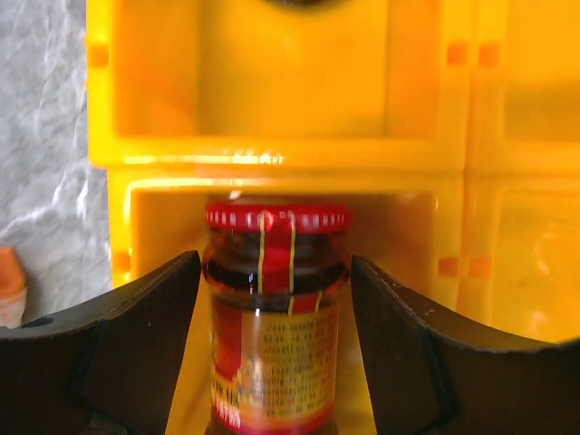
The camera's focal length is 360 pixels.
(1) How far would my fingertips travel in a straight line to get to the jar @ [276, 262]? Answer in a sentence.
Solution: Distance from the claw tips to the jar is estimated at 1.1 in.
